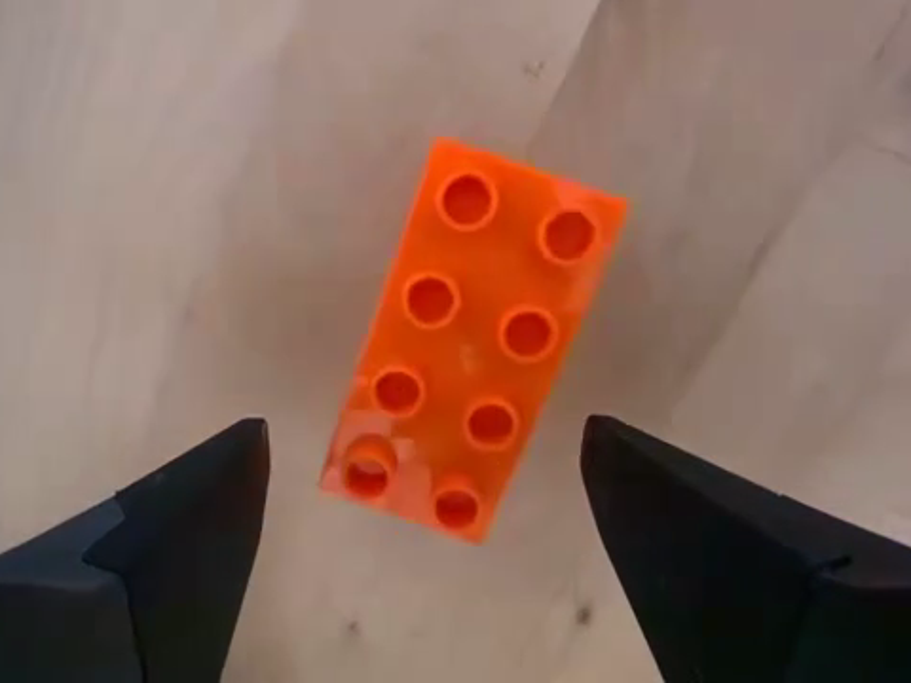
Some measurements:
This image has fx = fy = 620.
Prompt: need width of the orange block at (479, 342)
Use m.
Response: about 0.029 m

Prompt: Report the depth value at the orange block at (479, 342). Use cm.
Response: about 9.5 cm

